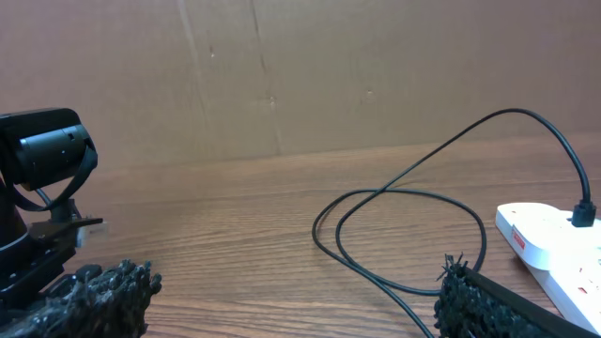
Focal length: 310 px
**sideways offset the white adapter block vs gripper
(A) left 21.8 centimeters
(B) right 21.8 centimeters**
B

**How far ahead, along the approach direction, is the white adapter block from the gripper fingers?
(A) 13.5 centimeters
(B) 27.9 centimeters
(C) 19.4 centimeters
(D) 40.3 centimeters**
A

